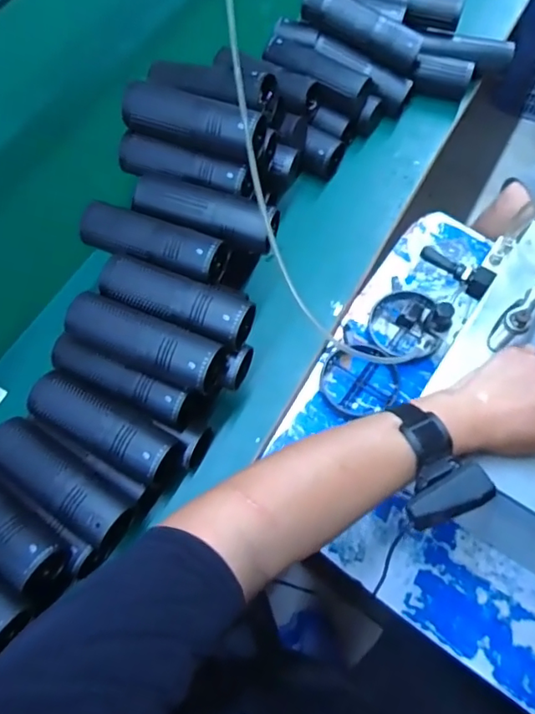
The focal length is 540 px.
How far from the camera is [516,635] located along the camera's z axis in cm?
56.8

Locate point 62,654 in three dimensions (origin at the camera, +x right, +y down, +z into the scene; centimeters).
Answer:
(-11.3, 16.3, 29.4)

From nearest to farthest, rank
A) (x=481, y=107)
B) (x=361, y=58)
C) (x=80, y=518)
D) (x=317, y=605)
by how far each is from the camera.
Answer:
1. (x=80, y=518)
2. (x=361, y=58)
3. (x=317, y=605)
4. (x=481, y=107)

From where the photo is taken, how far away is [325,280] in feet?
2.408

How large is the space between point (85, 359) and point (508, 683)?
0.552 m

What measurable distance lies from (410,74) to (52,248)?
645 millimetres

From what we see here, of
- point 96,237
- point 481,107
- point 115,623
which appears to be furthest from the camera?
point 481,107

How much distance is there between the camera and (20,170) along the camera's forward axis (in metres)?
0.841

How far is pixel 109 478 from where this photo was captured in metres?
0.566

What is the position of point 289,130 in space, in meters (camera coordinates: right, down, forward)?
(0.030, -0.306, 0.725)

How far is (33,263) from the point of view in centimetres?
89.2

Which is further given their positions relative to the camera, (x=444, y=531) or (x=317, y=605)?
(x=317, y=605)

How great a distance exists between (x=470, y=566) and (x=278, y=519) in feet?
1.066

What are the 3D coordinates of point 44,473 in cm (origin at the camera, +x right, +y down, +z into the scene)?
(-22.0, 11.5, 53.0)

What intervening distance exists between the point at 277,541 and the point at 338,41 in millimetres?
763

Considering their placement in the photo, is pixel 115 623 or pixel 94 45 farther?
pixel 94 45

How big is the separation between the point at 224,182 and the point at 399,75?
0.395m

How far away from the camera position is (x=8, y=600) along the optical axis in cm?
48.0

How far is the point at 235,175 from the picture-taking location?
620mm

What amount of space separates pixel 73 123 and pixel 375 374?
64.3 cm

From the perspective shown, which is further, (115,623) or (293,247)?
(293,247)

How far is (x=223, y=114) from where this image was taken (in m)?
0.594

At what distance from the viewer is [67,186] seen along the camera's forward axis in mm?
903
